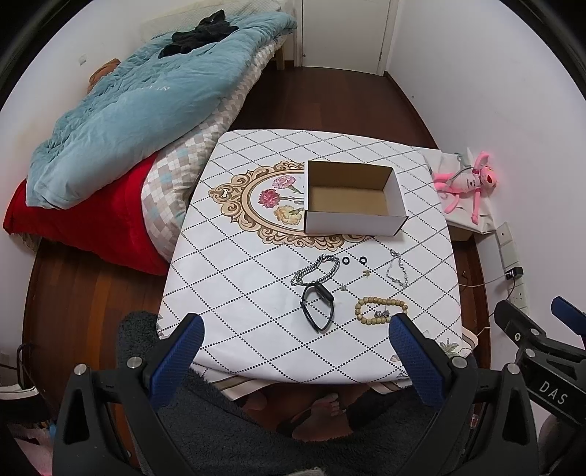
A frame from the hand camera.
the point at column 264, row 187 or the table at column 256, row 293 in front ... The table at column 256, row 293.
